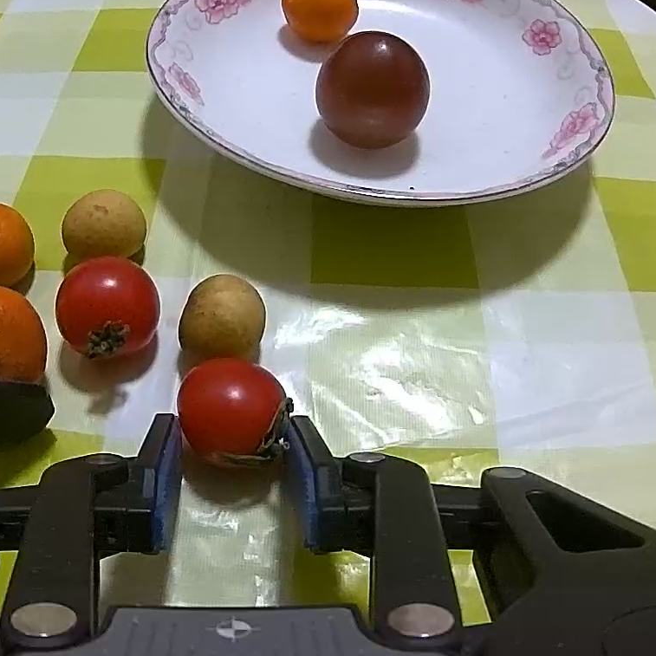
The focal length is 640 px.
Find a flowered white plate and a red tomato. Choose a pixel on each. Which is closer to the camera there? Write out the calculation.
Flowered white plate: pixel (407, 196), depth ~ 17.5 cm
Red tomato: pixel (232, 411), depth ~ 13.8 cm
Compare the depths: 13.8 < 17.5
Closer to the camera: red tomato
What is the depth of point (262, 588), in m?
0.14
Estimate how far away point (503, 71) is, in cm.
24.8
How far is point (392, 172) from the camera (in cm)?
21.7
